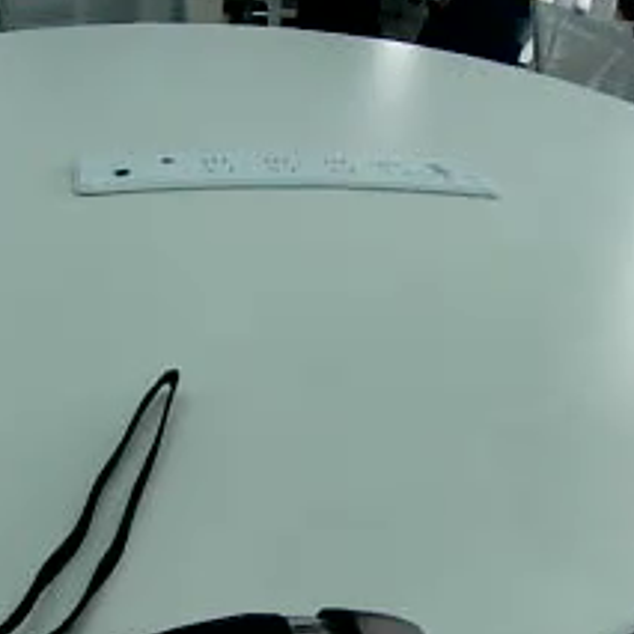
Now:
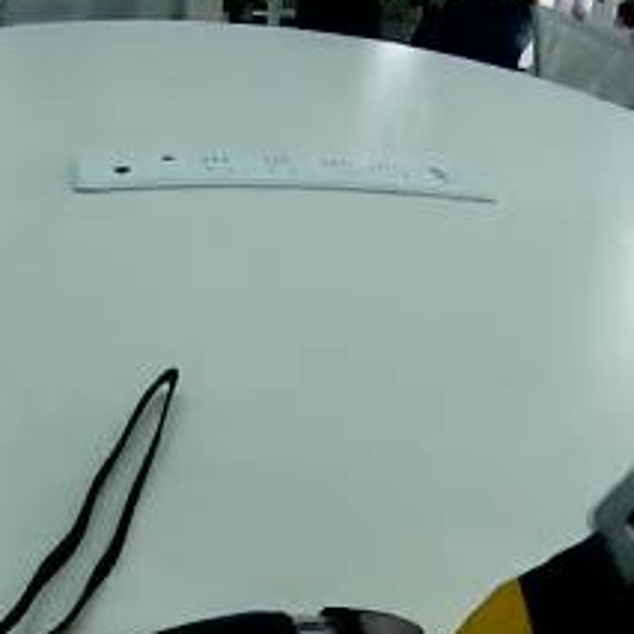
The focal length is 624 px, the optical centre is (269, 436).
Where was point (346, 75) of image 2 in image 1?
[347, 74]
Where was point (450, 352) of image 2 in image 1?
[451, 349]
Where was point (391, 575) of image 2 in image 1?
[390, 572]
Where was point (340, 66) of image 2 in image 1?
[341, 66]
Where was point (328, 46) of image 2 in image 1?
[329, 45]
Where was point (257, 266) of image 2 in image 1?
[257, 266]
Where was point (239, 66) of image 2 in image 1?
[239, 67]
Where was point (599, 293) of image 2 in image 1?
[601, 287]
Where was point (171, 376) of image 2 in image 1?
[171, 377]
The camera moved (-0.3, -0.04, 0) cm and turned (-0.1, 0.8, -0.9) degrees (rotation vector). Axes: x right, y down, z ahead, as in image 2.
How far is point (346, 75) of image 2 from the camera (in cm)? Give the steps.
In image 1: (347, 74)
Lens distortion: too large to triangulate
Estimated depth ≈ 54.9 cm
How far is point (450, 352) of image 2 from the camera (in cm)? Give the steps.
In image 1: (451, 349)
Lens distortion: too large to triangulate
Estimated depth ≈ 25.5 cm
